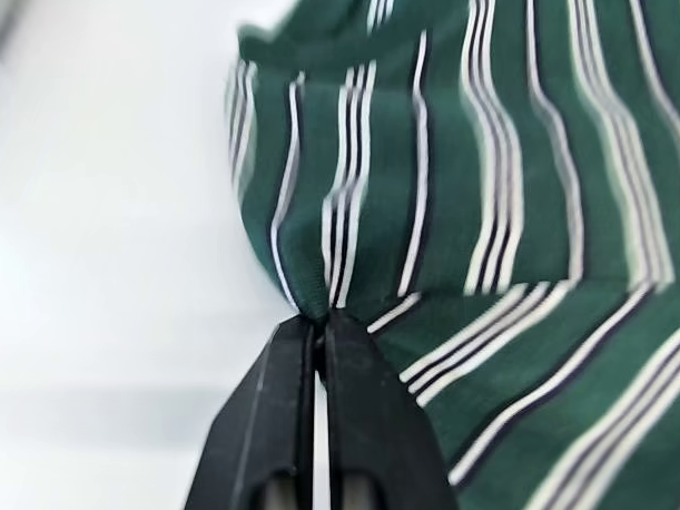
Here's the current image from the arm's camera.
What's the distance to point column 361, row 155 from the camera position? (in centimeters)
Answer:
12.7 centimetres
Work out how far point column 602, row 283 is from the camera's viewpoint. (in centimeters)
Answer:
13.2 centimetres
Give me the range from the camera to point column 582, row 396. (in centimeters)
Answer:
11.7 centimetres
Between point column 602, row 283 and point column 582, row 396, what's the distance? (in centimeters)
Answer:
4.5 centimetres
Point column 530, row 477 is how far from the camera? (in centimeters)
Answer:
10.7 centimetres
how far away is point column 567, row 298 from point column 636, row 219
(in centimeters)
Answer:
4.7 centimetres
